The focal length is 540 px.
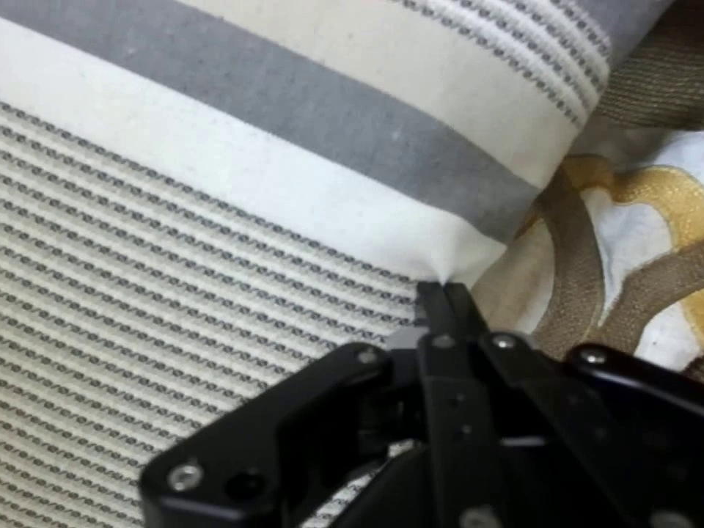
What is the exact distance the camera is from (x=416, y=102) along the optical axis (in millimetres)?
160

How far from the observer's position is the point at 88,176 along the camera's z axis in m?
0.172

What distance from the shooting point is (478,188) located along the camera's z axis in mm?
172

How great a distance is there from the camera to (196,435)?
0.309 ft

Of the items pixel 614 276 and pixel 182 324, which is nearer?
pixel 182 324

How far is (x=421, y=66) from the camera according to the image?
6.23 inches

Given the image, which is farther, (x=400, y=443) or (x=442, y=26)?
(x=442, y=26)

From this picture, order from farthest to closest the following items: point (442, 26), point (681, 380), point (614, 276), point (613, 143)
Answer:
point (613, 143)
point (614, 276)
point (442, 26)
point (681, 380)

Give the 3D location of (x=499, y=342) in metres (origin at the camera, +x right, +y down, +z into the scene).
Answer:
(0.035, 0.019, 0.128)

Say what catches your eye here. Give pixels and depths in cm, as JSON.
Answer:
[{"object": "gray pillow", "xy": [110, 242], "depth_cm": 17.7}]

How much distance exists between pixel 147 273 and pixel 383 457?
10.2 cm

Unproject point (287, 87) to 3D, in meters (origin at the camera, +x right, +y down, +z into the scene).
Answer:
(-0.019, -0.053, 0.161)

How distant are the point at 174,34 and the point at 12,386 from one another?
138 millimetres

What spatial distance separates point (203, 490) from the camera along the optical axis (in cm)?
8.2

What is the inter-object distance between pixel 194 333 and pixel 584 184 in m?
0.187

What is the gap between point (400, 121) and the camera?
0.530 feet

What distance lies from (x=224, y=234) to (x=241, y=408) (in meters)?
0.082

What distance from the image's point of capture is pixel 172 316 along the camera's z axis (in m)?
0.181
